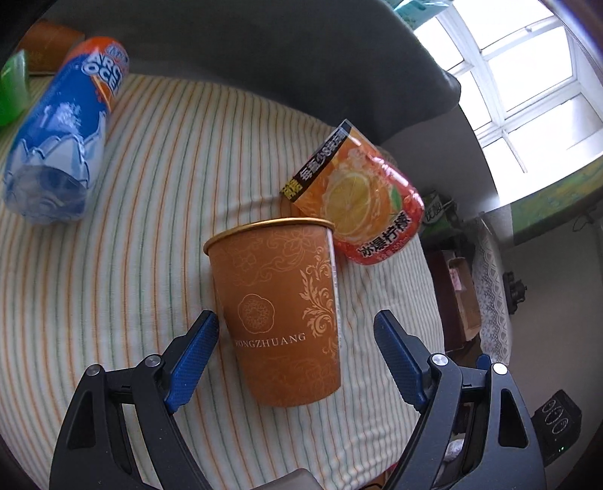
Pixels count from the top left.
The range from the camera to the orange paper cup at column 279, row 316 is 9.5cm.
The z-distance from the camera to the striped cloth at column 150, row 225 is 12.5cm.
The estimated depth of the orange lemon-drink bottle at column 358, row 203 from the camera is 16.1cm.
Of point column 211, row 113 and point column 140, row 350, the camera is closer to point column 140, row 350.
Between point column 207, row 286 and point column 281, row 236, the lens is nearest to point column 281, row 236.
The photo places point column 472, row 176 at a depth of 50.9cm.
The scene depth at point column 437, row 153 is 42.3cm.
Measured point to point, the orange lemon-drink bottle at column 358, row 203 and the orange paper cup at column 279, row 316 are 10.4cm apart.
